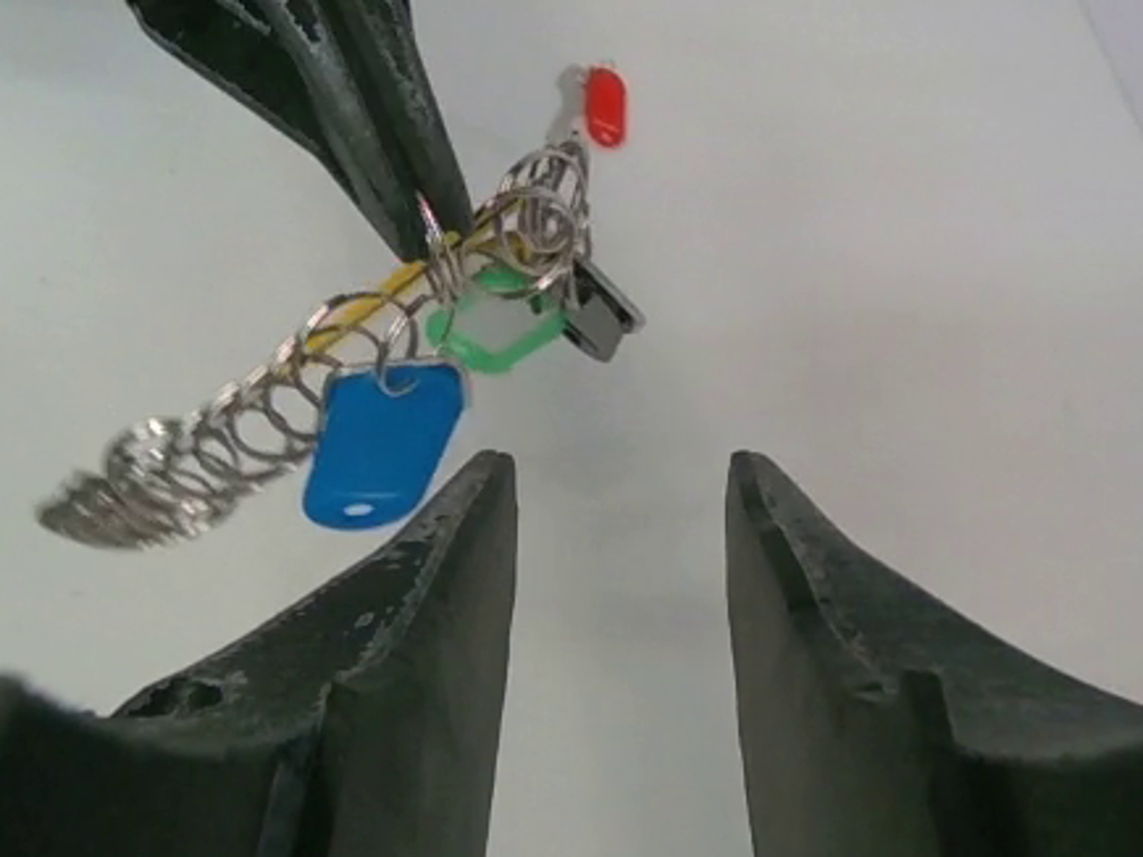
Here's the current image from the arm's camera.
please estimate depth for the blue key @ (395, 411)
Answer: 7.0 inches
How much is the width of the blue key @ (395, 411)?
Answer: 0.8 inches
